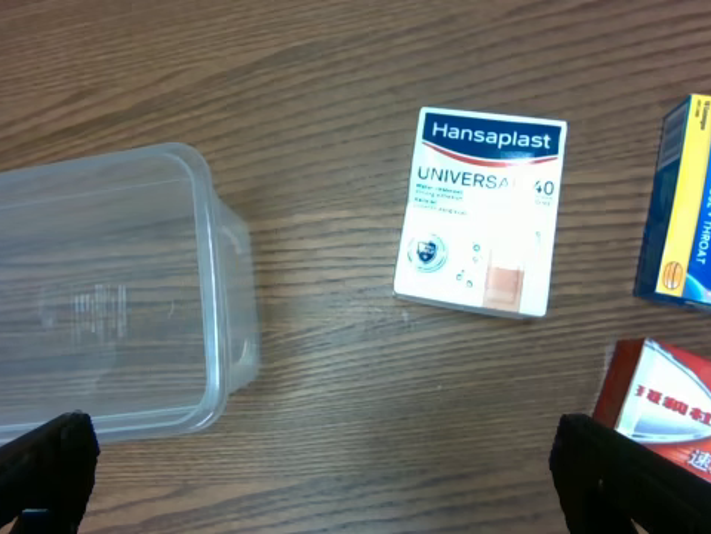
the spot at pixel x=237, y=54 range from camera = 332 millimetres
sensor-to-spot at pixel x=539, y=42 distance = 313 millimetres
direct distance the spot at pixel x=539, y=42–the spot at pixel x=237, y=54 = 201 millimetres
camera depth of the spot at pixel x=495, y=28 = 317 millimetres
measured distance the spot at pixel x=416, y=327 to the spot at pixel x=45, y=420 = 256 millimetres
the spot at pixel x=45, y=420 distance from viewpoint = 307 millimetres
